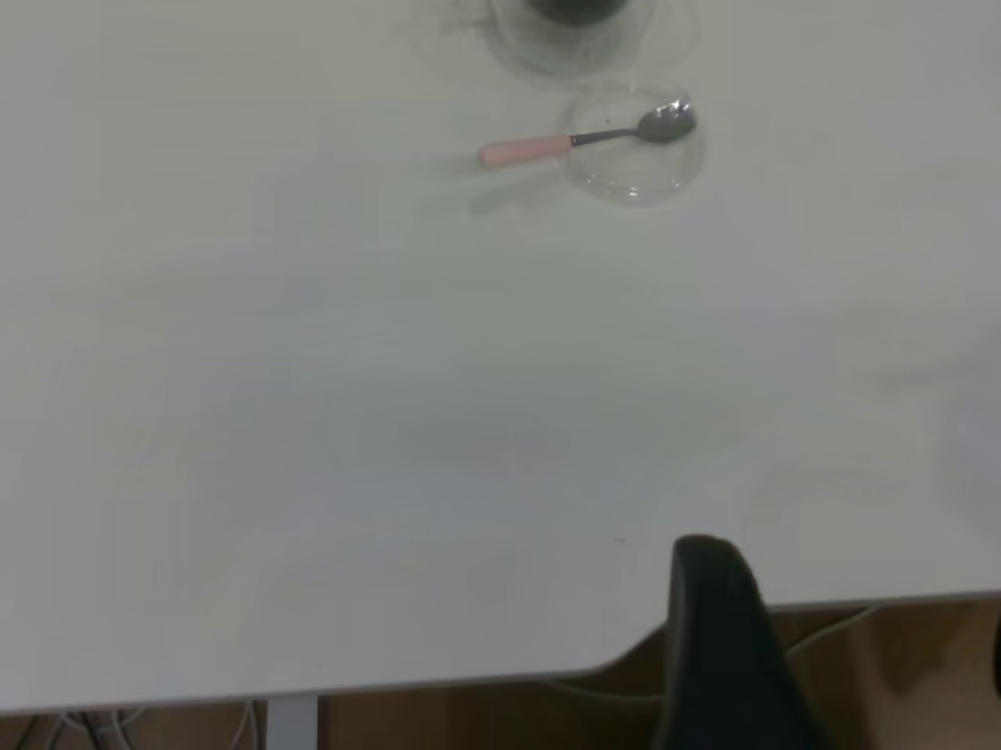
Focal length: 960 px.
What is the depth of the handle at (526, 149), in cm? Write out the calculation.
Real size ≈ 5.7 cm
Edges: (479, 157), (572, 142)
Size in the image = √((572 − 479)² + (157 − 142)²) = 94 px
Distance from the camera = focal length × real size ÷ size in the image = 960 × 5.7 ÷ 94 = 58.2 cm
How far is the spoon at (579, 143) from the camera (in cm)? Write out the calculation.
Real size ≈ 13.1 cm
Edges: (489, 165), (694, 116)
Size in the image = √((694 − 489)² + (165 − 116)²) = 211 px
Distance from the camera = focal length × real size ÷ size in the image = 960 × 13.1 ÷ 211 = 59.6 cm
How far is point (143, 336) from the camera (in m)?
0.52
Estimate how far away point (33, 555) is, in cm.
46.8
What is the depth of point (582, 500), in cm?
48.9
